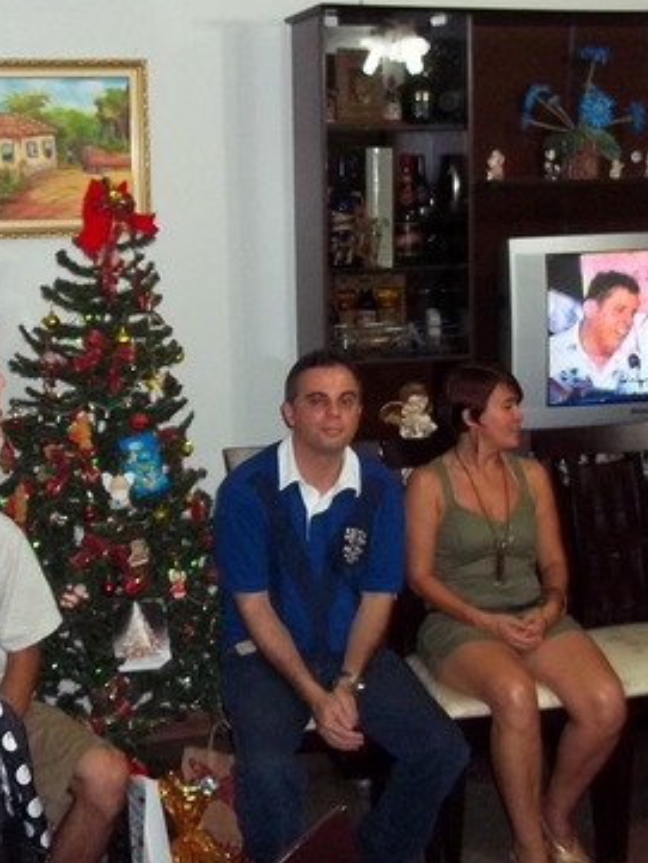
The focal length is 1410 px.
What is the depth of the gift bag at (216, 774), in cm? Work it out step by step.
Endpoints: (197, 745), (241, 850)
True size ≈ 27.9 cm
Size in pixels = √((241 - 197)² + (850 - 745)²) = 114 px
Distance from the camera = focal length × true size / size in pixels = 1410 × 27.9 / 114 = 345.1 cm
